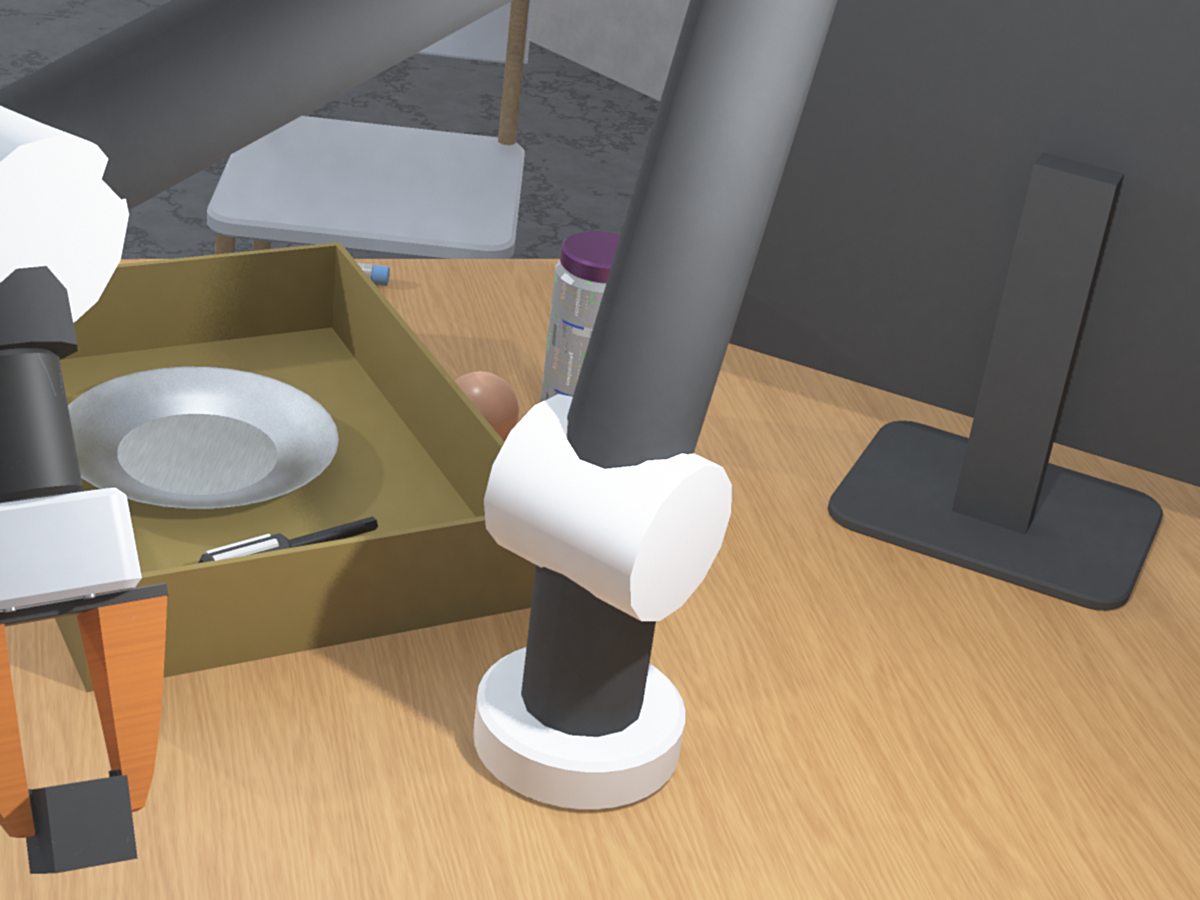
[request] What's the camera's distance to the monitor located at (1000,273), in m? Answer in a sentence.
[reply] Relative to the camera, the monitor located at (1000,273) sits at a depth of 1.40 meters.
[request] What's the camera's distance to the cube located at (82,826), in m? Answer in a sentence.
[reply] Relative to the camera, the cube located at (82,826) sits at a depth of 0.84 meters.
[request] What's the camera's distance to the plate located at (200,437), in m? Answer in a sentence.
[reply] Relative to the camera, the plate located at (200,437) sits at a depth of 1.44 meters.
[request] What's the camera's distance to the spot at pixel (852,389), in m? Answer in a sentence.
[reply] Relative to the camera, the spot at pixel (852,389) sits at a depth of 1.63 meters.
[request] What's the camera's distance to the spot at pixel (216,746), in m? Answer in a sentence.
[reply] Relative to the camera, the spot at pixel (216,746) sits at a depth of 1.16 meters.
